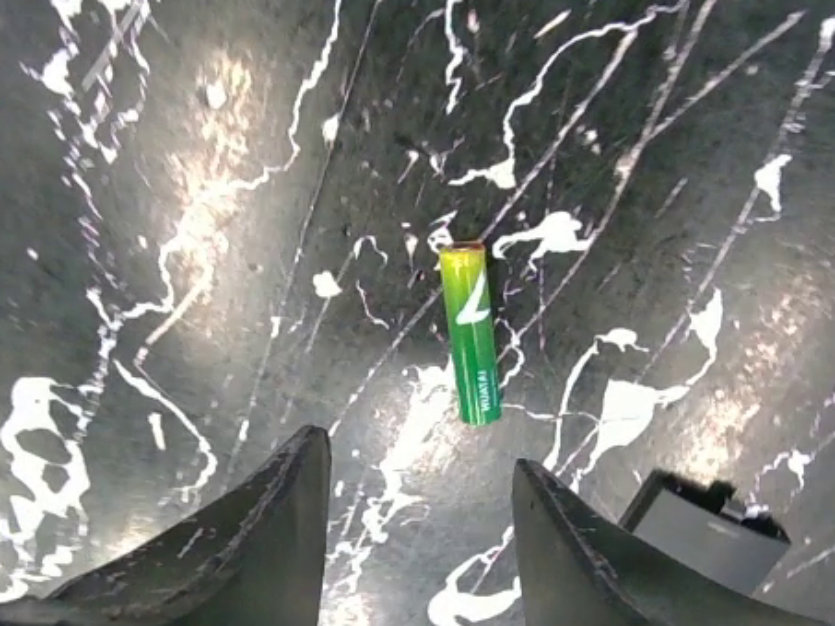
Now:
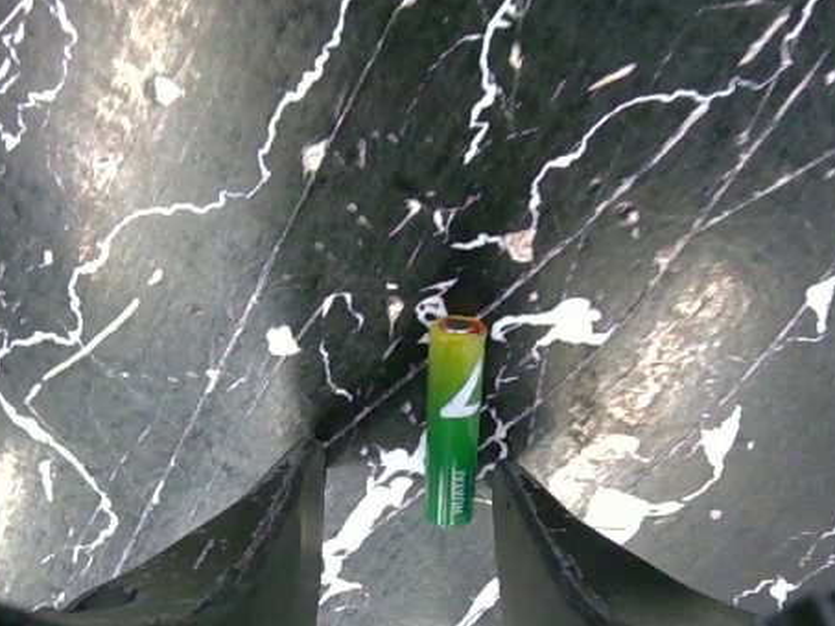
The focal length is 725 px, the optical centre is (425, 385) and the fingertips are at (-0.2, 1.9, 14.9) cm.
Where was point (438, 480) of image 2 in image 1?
[465, 383]
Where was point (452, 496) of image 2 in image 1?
[479, 394]
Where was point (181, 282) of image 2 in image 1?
[242, 247]
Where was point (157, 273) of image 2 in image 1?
[224, 242]
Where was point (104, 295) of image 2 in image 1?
[186, 266]
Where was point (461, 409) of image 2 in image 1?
[473, 315]
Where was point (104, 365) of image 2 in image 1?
[192, 325]
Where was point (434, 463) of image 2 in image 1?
[459, 369]
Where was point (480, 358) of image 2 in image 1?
[482, 270]
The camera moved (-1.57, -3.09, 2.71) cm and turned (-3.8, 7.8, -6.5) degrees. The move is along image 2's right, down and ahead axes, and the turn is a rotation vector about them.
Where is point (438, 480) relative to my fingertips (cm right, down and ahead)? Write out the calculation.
Match in image 1: (465, 383)
Lens distortion: small
With the camera's turn undone = (465, 383) rotated by (3.8, -7.8, 6.5) degrees = (369, 334)
Shift in y = 334 − 480 = -146 px
Pixels from centre = 334 − 385 = -51 px
Depth = (focal length × move down − pixels from centre × move ahead) / shift = (725 × (-3.09) − (-51) × 2.71) / (-146) = (-2240.25 − (-138.21)) / (-146) = -2102.04 / (-146) = 14.4 cm
Right of the camera = (x − centre x) × depth / focal length = (438 − 425) × 14.4 / 725 = 0.3 cm
Down from the camera = (y − centre y) × depth / focal length = (480 − 385) × 14.4 / 725 = 1.9 cm
Offset = (right, down, depth) − fingertips = (0.3, 1.9, 14.4) − (-0.2, 1.9, 14.9) = (0.5, 0.0, -0.5) cm
Is that point where the fingertips would close? yes
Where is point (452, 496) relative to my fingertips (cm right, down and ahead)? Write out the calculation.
Match in image 1: (479, 394)
Lens distortion: small
With the camera's turn undone = (479, 394) rotated by (3.8, -7.8, 6.5) degrees = (382, 346)
Shift in y = 346 − 496 = -150 px
Pixels from centre = 346 − 385 = -39 px
Depth = (focal length × move down − pixels from centre × move ahead) / shift = (725 × (-3.09) − (-39) × 2.71) / (-150) = (-2240.25 − (-105.69)) / (-150) = -2134.56 / (-150) = 14.2 cm
Right of the camera = (x − centre x) × depth / focal length = (452 − 425) × 14.2 / 725 = 0.5 cm
Down from the camera = (y − centre y) × depth / focal length = (496 − 385) × 14.2 / 725 = 2.2 cm
Offset = (right, down, depth) − fingertips = (0.5, 2.2, 14.2) − (-0.2, 1.9, 14.9) = (0.7, 0.3, -0.7) cm
Is that point where the fingertips would close? yes
